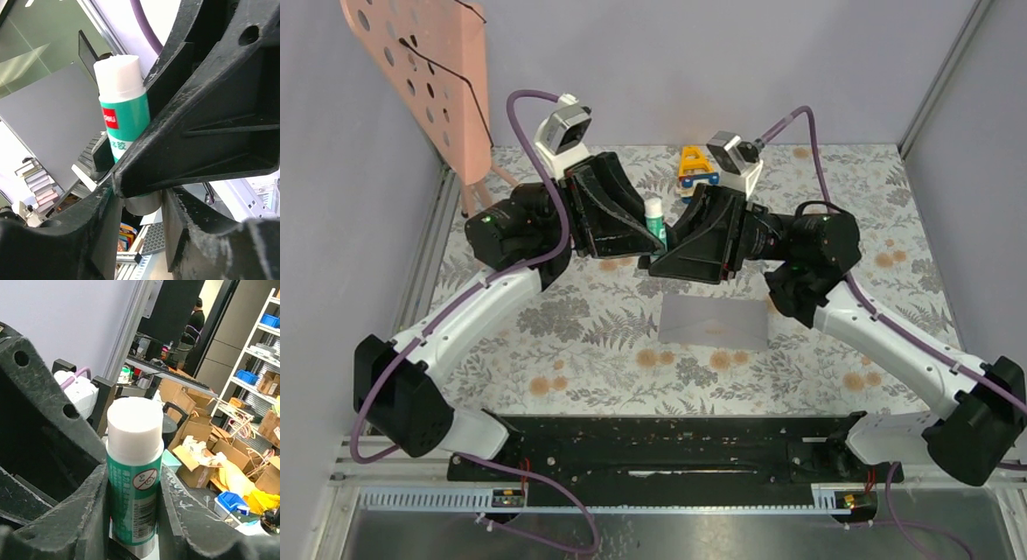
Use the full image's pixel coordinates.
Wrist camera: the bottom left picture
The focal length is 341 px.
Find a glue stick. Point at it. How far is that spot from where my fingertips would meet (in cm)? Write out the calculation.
Where the fingertips would meet: at (132, 473), depth ~ 14.9 cm
Glue stick: at (135, 474), depth ~ 11.3 cm
Forward = object depth - fingertip depth = 11.3 - 14.9 = -3.6 cm
Right of the fingertips ~ 0.1 cm
Down from the fingertips ~ -0.4 cm
Distance = sqrt(forward**2 + right**2 + down**2) = sqrt((-3.6)**2 + 0.1**2 + (-0.4)**2) = 3.6 cm
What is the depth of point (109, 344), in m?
0.838
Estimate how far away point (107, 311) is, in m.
0.791
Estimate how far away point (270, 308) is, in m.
4.048
